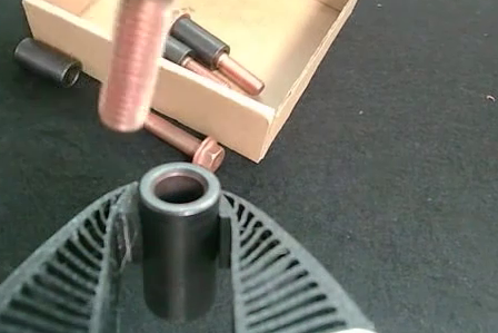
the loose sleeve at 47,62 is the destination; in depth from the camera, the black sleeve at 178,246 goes farther
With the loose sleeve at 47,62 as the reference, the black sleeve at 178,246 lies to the right in the picture.
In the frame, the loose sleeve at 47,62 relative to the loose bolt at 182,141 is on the left.
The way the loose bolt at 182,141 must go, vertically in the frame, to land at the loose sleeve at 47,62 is up.
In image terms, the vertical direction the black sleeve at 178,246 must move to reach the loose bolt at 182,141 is up.
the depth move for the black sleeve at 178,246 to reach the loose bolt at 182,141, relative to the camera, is farther
